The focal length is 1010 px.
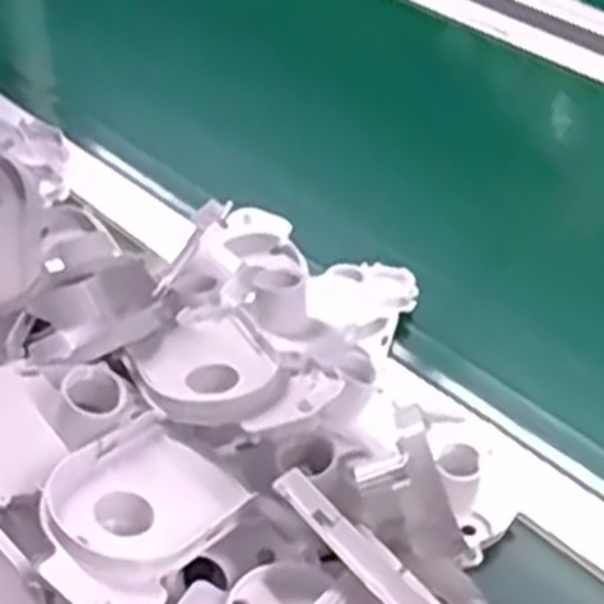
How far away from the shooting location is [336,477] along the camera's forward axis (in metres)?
0.438

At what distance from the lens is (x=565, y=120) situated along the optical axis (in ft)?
5.517

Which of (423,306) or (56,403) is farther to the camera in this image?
(423,306)

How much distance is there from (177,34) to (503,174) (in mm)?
642

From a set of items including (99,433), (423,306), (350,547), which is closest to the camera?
(350,547)

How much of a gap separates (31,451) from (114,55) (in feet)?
3.505

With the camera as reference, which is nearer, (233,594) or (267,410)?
(233,594)

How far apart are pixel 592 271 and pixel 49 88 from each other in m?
0.954

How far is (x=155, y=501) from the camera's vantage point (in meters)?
0.412

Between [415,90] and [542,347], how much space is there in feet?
1.798

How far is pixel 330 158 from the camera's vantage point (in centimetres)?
153.3

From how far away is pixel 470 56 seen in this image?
1.540 meters

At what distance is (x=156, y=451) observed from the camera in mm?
422

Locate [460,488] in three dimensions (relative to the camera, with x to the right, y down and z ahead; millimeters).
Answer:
(76, 89, 478)

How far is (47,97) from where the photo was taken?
1614 millimetres

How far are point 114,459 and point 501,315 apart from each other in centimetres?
145.4

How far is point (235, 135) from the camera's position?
4.846 feet

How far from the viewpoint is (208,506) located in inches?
16.68

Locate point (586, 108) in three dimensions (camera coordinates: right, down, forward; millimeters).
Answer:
(449, -298, 1687)

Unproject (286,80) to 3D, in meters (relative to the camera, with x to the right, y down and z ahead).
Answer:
(-0.022, -0.289, 1.411)

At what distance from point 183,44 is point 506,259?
2.357 feet

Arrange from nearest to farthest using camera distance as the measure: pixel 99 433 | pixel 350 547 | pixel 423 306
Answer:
pixel 350 547, pixel 99 433, pixel 423 306
